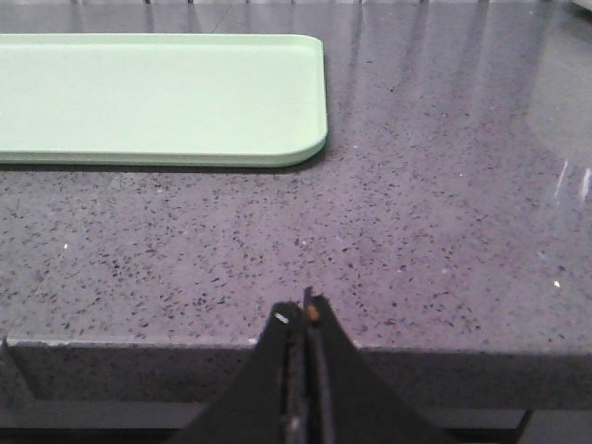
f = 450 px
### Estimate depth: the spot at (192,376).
0.176 m

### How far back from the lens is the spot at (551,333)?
0.173 m

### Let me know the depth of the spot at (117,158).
0.270 m

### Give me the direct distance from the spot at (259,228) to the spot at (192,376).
0.078 m

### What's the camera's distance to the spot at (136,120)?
0.329 m

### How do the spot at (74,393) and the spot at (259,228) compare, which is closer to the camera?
the spot at (74,393)

